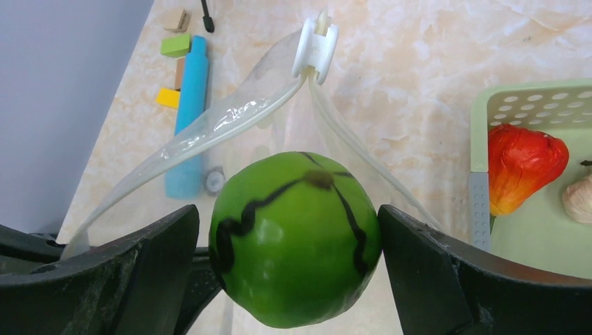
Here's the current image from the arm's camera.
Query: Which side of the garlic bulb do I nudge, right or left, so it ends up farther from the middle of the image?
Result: left
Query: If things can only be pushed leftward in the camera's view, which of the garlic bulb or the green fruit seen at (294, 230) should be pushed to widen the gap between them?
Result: the green fruit
